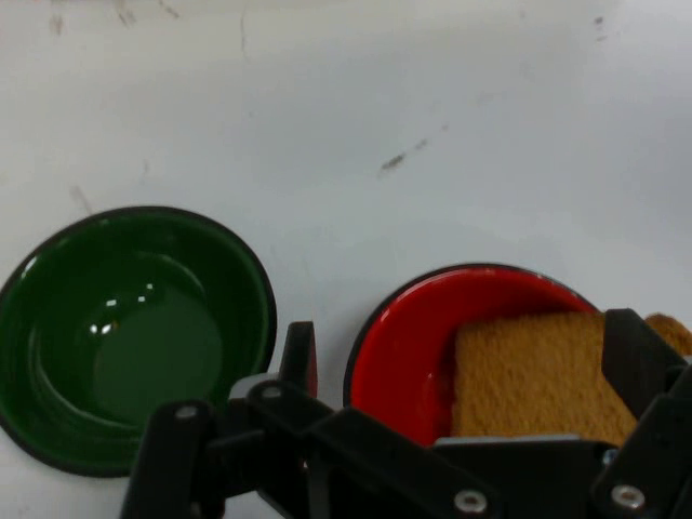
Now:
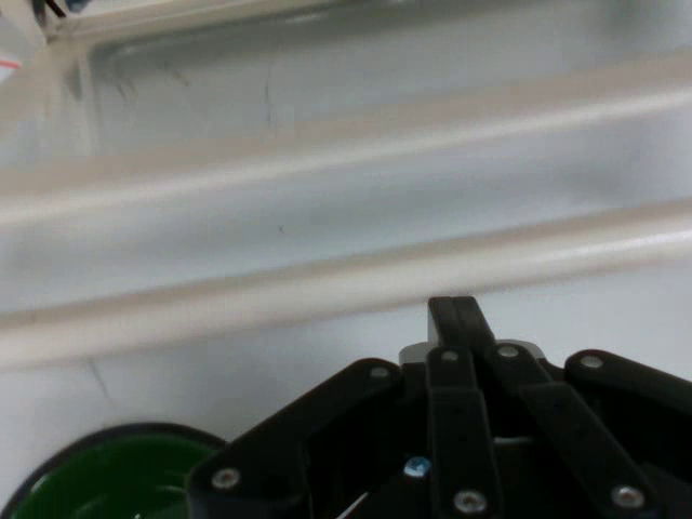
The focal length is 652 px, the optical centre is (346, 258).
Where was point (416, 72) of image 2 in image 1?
[360, 18]
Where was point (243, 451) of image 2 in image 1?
on the gripper
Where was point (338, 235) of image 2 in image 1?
[298, 119]
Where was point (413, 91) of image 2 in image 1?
[357, 29]
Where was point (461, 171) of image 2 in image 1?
[393, 80]
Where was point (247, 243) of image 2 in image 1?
[223, 124]
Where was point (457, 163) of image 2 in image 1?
[391, 75]
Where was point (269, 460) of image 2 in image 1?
on the gripper
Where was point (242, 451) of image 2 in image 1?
on the gripper
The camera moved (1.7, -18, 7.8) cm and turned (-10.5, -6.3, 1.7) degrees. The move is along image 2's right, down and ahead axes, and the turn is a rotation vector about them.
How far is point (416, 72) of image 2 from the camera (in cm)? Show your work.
In image 1: (360, 18)
Lens distortion: small
Without the rotation = (360, 18) rotated by (10.5, 6.3, -1.7) degrees = (427, -134)
Shift in y = -134 - 72 = -206 px
Pixels from centre = -134 - 258 = -392 px
Depth = (focal length * move down - pixels from centre * move ahead) / shift = (652 * (-18) - (-392) * 7.8) / (-206) = (-11736 - (-3057.6)) / (-206) = -8678.4 / (-206) = 42.1 cm
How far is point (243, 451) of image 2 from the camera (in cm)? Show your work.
In image 1: it moves with the camera, so can't triangulate
Depth by eye ~ 11.7 cm
